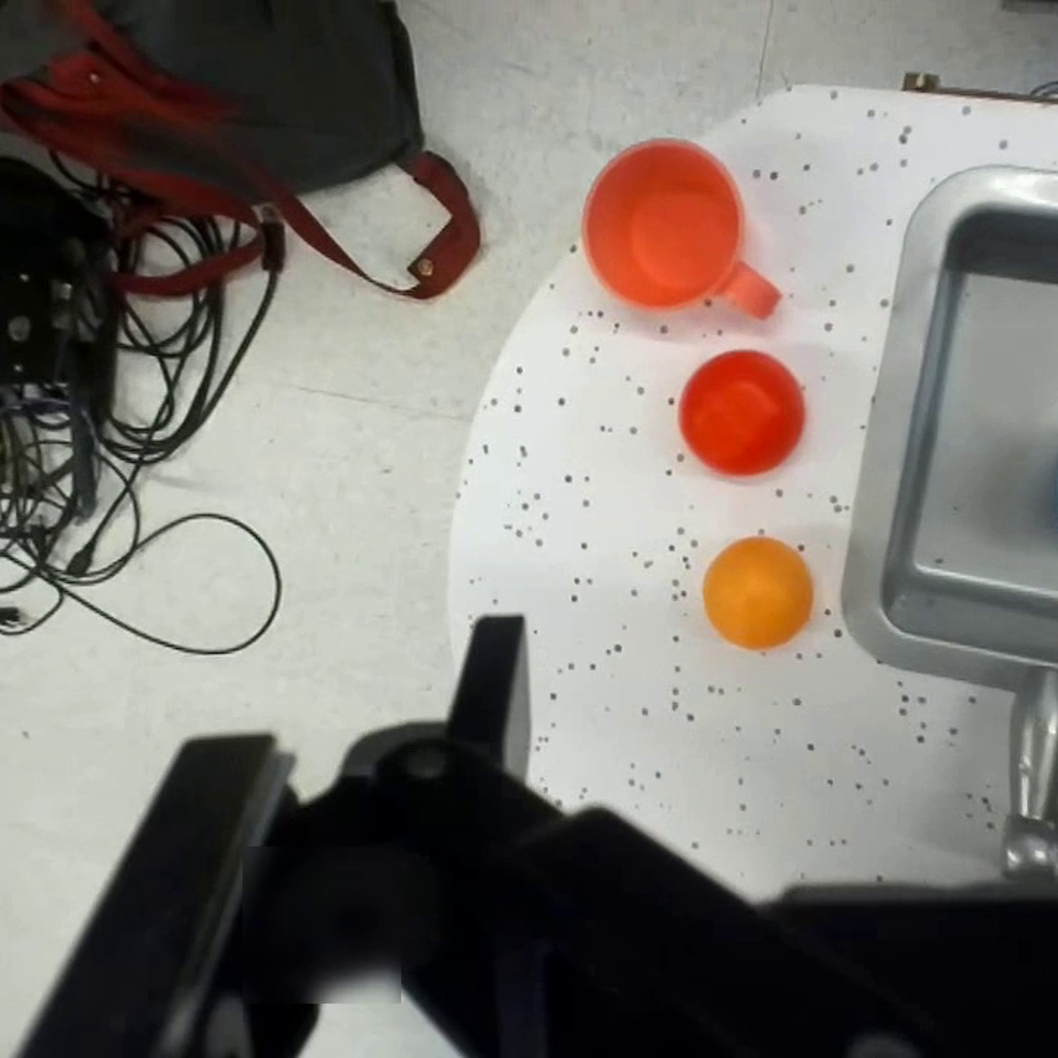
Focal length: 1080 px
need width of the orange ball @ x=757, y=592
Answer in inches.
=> I'd put it at 1.6 inches.
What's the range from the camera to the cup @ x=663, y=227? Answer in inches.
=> It's 15.2 inches away.
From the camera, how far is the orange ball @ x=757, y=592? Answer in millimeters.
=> Depth: 394 millimeters.
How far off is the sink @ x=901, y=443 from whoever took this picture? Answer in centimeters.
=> Its depth is about 40.4 centimeters.
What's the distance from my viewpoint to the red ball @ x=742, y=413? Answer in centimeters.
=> Around 39.4 centimeters.
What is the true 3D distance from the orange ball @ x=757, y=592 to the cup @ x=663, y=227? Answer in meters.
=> approx 0.136 meters
